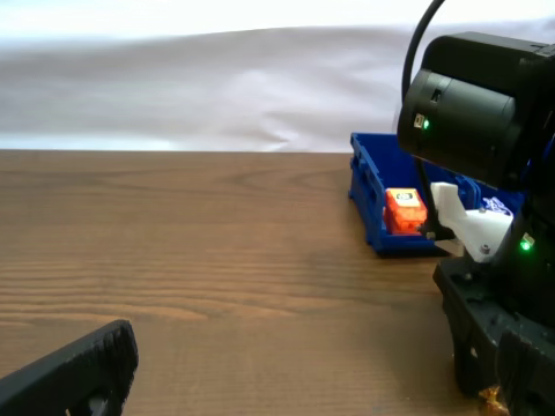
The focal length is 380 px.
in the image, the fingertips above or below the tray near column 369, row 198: below
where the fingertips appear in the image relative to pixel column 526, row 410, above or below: above
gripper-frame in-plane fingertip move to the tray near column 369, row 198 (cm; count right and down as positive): (5, 10)
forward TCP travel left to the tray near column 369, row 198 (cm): 31
